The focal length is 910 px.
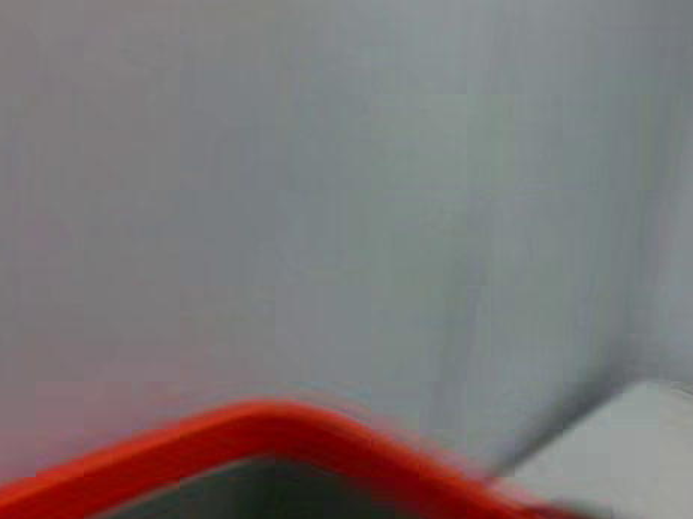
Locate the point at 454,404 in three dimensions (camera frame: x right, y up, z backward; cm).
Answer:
(7.9, -10.7, -66.9)

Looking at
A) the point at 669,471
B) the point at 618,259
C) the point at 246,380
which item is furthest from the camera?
the point at 618,259

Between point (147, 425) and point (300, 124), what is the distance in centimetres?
15.2

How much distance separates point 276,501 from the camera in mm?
402

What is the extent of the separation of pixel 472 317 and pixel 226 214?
0.292 meters

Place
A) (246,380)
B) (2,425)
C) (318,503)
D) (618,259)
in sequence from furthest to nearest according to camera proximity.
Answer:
(618,259) → (246,380) → (318,503) → (2,425)

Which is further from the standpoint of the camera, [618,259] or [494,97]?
[618,259]

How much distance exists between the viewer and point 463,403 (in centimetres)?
68.3

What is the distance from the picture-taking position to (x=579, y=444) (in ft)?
2.555

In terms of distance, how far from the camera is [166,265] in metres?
0.382

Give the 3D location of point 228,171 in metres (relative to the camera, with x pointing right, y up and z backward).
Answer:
(-0.051, 0.038, -0.392)

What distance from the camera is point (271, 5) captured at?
0.380 metres

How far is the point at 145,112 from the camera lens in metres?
0.346

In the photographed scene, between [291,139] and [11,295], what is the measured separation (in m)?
0.148

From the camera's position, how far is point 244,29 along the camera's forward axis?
0.372 meters

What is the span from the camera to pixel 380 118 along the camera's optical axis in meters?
0.475

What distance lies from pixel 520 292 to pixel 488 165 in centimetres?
14.8

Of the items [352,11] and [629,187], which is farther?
[629,187]

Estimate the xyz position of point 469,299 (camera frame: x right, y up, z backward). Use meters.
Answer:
(0.086, -0.028, -0.634)

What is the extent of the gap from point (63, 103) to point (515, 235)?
412 mm

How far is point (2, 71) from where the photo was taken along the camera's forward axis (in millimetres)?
297

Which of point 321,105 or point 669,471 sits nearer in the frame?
point 321,105

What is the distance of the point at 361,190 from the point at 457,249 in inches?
5.27
